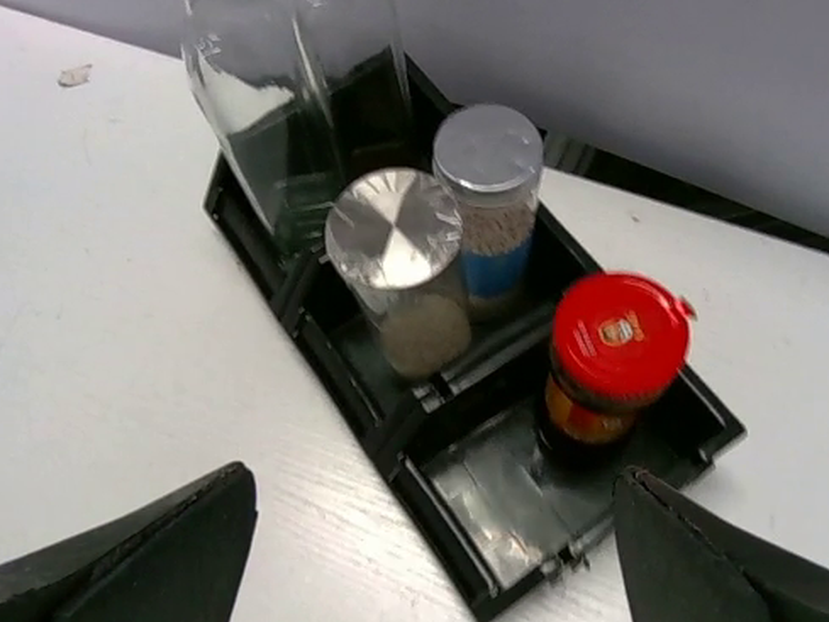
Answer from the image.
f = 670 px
To center on the blue-labelled silver-lidded jar at (489, 204), the arm must translate right.
The pale silver-lidded jar at (399, 270) lies to the gripper's left.
Centering the tool tip on the red-capped jar at (614, 356) calls for a sideways translation of 7.8 centimetres to the right.
Projected onto the approach axis, the distance from the fingertips to the blue-labelled silver-lidded jar at (489, 204) comes to 22.1 centimetres.
The fingertips would draw even with the red-capped jar at (614, 356) after a forward move of 13.8 centimetres.
Along the tool axis, the pale silver-lidded jar at (399, 270) sits beyond the tool tip by 17.0 centimetres.
